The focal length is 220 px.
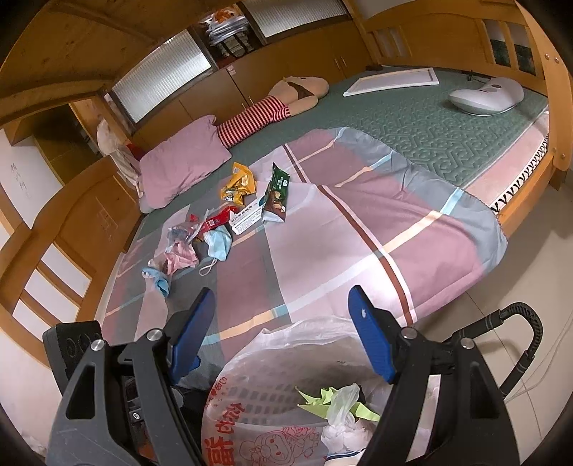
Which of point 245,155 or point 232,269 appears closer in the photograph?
point 232,269

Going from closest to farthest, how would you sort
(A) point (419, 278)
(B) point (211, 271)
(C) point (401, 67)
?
(A) point (419, 278) → (B) point (211, 271) → (C) point (401, 67)

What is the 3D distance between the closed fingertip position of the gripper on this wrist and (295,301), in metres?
0.181

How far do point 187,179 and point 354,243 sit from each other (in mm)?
880

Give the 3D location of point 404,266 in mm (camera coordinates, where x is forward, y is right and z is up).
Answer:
(260, 161, -46)

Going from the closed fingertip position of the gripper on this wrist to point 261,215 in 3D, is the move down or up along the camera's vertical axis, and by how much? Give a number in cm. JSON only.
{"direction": "up", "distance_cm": 7.1}

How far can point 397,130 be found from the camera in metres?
0.486

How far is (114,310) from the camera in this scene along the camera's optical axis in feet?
1.765

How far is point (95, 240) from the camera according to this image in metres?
0.697

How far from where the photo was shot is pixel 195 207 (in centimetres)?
74.6

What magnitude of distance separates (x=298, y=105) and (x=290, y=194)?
0.778 m

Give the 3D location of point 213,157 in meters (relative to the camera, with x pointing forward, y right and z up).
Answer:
(0.966, -0.335, 0.352)

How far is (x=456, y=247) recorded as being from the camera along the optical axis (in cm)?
23.8

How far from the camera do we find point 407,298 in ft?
0.816

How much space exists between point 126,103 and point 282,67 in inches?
46.90

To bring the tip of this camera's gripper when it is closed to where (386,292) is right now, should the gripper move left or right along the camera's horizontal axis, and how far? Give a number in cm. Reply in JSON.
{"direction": "right", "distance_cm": 13.2}

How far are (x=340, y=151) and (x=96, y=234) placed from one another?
101.8 cm

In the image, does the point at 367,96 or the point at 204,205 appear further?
the point at 367,96

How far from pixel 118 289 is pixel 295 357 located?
0.742m

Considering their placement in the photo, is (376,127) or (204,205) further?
(204,205)

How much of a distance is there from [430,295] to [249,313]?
26.6 centimetres

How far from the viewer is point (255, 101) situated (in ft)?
4.330

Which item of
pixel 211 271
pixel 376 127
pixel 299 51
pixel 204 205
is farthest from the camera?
pixel 299 51

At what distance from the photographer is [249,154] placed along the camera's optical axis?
2.881 ft

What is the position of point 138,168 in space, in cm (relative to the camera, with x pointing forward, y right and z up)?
(116.5, -94.9, 41.7)

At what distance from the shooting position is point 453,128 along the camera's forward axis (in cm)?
38.3

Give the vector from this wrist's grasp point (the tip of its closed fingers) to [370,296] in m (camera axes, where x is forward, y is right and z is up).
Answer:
(0.131, 0.111, -0.047)
